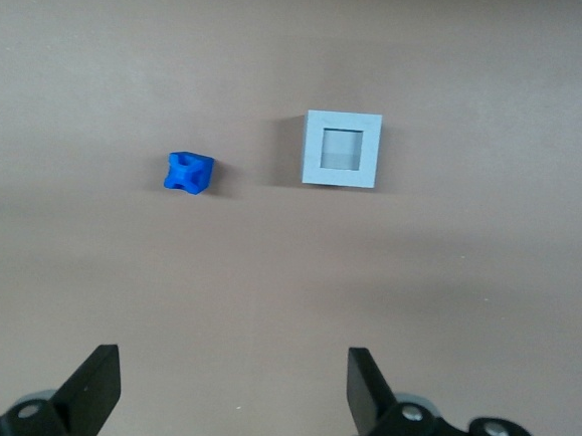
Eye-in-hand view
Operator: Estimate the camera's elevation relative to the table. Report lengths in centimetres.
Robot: 56.5
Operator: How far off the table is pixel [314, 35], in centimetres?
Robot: 0.0
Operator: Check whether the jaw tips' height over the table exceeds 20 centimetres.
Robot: yep
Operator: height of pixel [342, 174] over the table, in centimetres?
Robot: 6.5
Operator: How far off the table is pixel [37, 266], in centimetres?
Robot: 0.0
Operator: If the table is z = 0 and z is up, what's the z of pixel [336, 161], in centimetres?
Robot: 6.2
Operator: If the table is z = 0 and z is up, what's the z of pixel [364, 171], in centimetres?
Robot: 6.7
